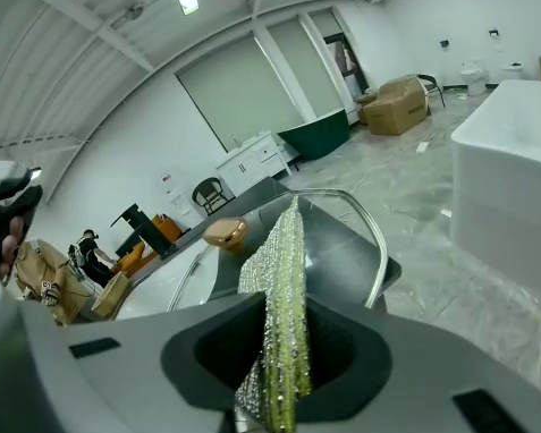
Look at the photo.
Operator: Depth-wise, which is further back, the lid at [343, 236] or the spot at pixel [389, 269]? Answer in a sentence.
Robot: The lid at [343, 236] is further.
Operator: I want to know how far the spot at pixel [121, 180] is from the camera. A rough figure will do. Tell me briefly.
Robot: Roughly 2.6 metres from the viewpoint.
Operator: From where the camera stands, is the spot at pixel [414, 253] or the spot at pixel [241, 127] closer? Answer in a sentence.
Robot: I'd say the spot at pixel [414, 253].
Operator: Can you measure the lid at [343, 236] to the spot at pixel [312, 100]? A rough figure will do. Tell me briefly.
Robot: About 3.6 metres, straight-line.
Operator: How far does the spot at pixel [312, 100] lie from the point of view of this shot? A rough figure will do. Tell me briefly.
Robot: Depth: 2.8 metres.
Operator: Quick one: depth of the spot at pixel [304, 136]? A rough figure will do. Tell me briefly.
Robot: 2.4 metres.
